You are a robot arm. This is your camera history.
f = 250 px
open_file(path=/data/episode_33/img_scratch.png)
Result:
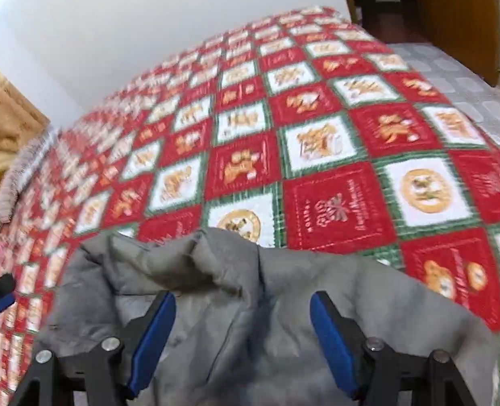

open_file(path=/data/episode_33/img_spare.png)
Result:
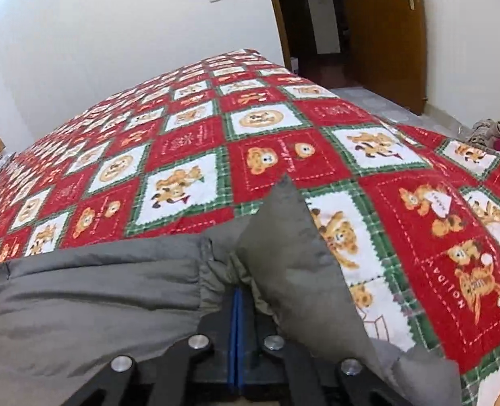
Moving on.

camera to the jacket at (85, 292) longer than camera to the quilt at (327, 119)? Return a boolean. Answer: False
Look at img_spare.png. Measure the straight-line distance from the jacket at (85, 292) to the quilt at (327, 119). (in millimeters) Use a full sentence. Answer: From the jacket at (85, 292) to the quilt at (327, 119) it is 261mm.
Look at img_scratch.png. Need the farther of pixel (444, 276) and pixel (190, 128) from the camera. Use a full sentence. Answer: Out of pixel (444, 276) and pixel (190, 128), the one further from the camera is pixel (190, 128).
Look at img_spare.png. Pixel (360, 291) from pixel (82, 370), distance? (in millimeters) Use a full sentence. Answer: The 3D distance between pixel (360, 291) and pixel (82, 370) comes to 147mm.
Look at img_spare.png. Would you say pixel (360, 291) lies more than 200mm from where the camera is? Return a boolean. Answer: False
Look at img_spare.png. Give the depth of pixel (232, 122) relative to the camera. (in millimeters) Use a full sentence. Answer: Relative to the camera, pixel (232, 122) sits at a depth of 284mm.
